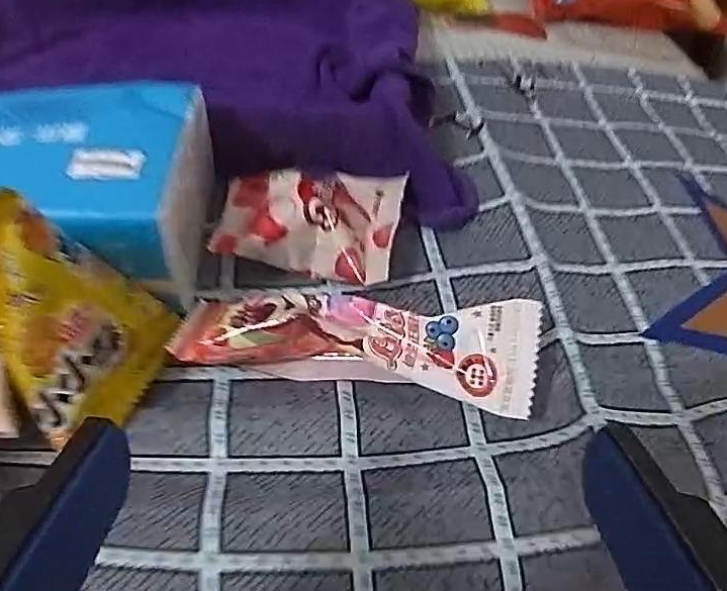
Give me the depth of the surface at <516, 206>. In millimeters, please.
272mm
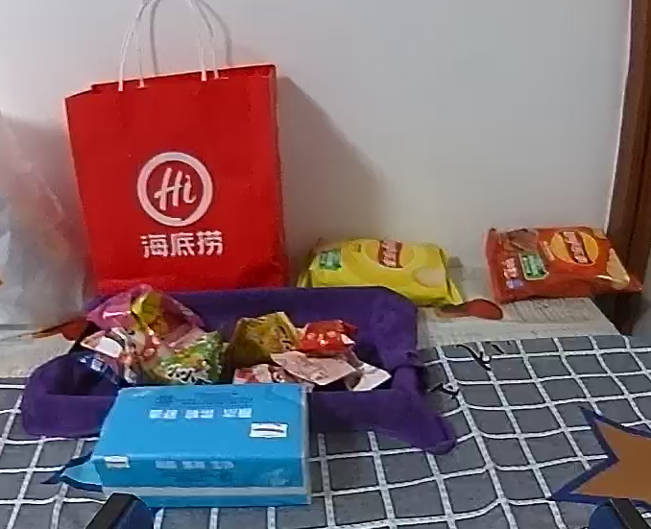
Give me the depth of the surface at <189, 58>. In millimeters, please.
673mm
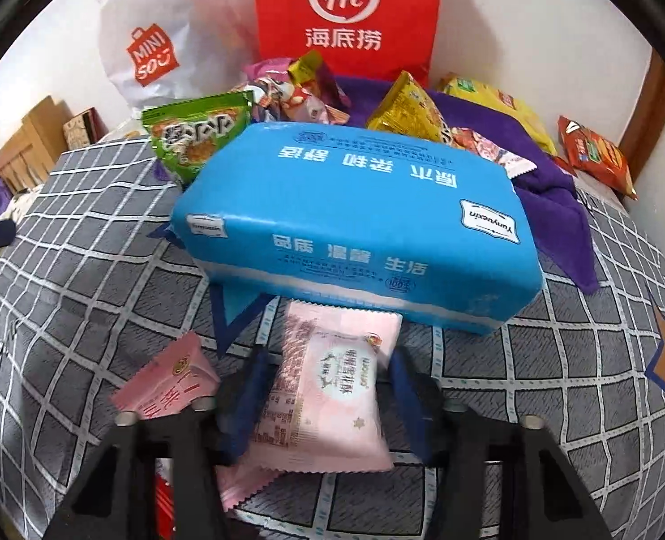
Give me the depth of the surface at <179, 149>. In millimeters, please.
125mm
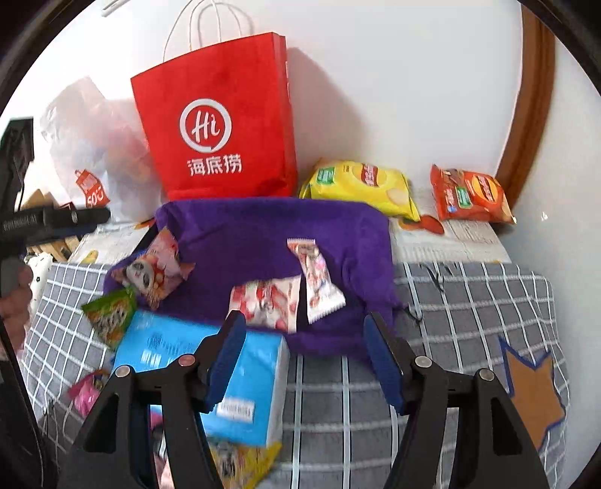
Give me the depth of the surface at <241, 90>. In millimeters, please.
227mm
